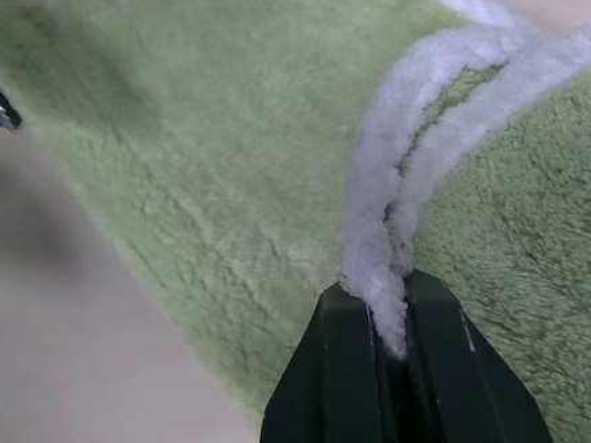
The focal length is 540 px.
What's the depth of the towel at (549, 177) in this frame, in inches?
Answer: Its depth is about 3.8 inches.
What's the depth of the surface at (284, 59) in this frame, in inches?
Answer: That's 5.5 inches.
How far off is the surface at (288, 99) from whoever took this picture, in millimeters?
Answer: Roughly 131 millimeters from the viewpoint.
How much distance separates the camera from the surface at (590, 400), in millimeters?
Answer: It's about 79 millimeters away.
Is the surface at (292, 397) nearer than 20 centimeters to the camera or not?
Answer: yes
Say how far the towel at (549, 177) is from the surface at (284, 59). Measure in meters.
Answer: Close to 0.073 meters.
